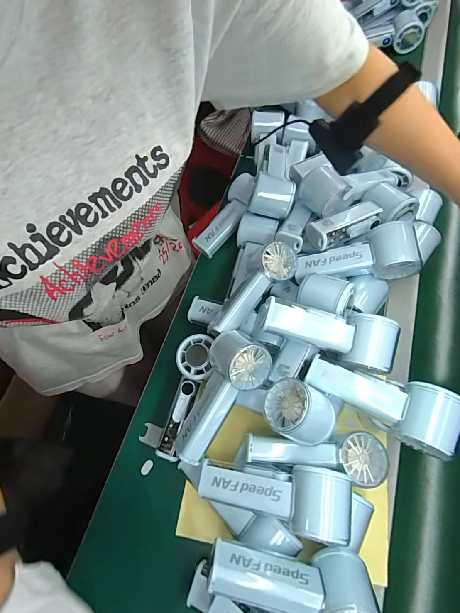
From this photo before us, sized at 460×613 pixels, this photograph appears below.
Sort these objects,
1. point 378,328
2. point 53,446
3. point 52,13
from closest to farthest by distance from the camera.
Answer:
point 52,13 → point 378,328 → point 53,446

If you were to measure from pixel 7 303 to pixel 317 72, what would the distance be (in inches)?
12.33

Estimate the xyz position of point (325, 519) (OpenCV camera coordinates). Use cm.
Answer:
(8.8, 19.7, 31.4)

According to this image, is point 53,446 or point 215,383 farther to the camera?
point 53,446

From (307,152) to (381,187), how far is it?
17.7 centimetres

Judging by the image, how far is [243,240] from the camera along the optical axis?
0.509 metres

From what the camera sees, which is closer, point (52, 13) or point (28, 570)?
point (52, 13)

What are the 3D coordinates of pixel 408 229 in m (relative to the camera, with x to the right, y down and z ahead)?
(0.225, -0.098, 0.421)

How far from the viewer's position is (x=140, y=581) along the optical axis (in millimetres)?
364

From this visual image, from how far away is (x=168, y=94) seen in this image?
8.20 inches

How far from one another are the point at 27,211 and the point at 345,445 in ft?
1.214

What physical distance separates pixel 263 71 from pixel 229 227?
26.4 cm

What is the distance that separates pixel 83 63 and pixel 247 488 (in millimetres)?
377

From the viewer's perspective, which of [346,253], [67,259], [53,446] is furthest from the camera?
[53,446]

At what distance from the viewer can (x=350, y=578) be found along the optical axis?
1.029 feet

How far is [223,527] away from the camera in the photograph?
1.290 feet

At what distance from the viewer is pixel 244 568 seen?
0.306m

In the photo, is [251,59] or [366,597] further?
[366,597]

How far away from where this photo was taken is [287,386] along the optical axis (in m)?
0.353

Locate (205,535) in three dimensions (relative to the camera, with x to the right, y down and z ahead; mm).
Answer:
(-29, 266, 392)

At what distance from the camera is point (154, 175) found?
22.4 centimetres

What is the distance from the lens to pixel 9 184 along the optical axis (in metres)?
0.176

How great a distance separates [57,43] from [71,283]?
0.132m
